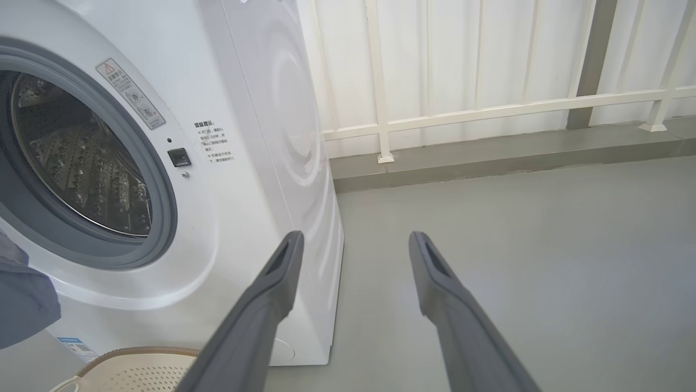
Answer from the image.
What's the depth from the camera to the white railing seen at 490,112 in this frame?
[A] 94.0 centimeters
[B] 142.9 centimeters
A
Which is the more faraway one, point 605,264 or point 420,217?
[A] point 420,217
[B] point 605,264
A
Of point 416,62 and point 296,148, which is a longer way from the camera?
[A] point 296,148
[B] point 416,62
B
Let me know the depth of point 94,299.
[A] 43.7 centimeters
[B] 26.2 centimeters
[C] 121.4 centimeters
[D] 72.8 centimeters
A
